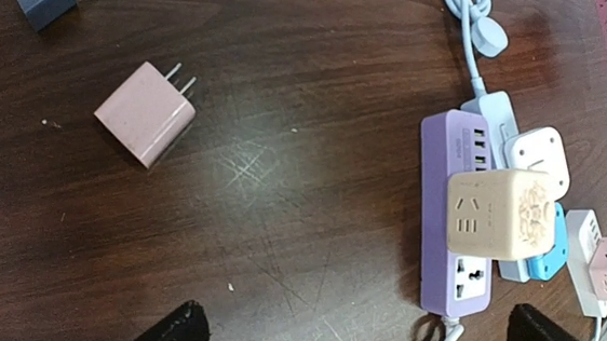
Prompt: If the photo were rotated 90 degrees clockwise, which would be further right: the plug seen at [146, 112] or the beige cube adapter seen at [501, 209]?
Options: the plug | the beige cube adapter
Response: the plug

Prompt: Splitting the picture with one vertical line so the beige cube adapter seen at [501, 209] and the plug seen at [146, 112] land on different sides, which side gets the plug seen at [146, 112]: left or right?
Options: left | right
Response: left

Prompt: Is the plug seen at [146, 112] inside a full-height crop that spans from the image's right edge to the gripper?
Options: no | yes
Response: no

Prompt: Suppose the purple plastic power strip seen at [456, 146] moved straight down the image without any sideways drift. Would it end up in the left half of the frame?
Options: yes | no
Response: no

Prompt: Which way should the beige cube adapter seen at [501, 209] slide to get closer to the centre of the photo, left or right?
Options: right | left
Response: left

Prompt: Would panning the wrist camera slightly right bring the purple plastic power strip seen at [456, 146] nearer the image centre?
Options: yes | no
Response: yes

